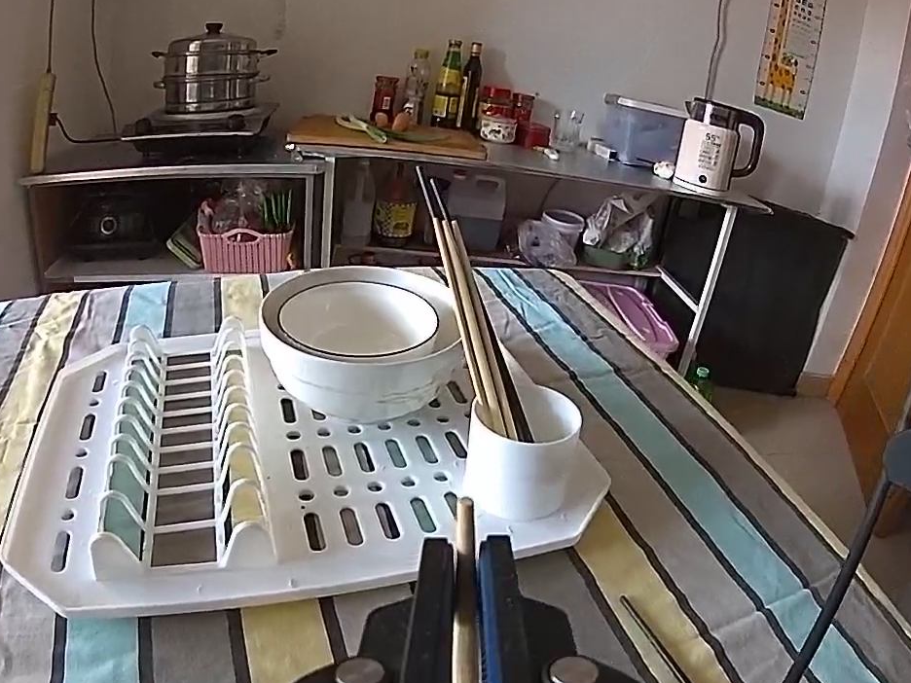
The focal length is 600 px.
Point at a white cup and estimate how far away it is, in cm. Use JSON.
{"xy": [511, 479], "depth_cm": 35.1}
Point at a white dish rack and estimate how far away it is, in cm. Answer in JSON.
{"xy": [181, 484], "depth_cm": 35.7}
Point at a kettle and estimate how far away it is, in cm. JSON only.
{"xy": [706, 159], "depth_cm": 129.3}
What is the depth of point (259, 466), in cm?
38.0
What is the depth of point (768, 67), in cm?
156.5
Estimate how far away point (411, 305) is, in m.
0.460
